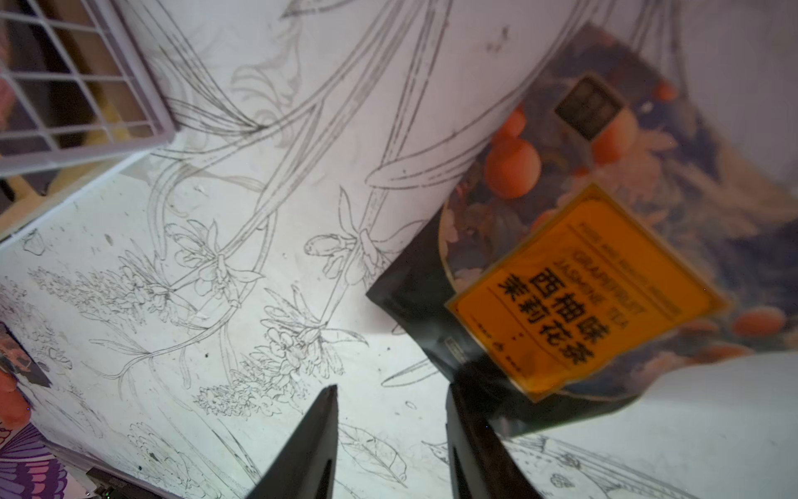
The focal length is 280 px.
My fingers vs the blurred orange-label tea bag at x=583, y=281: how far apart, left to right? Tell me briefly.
Should be 0.044 m right.
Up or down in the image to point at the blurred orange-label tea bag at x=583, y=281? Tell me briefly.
Up in the wrist-cam view.
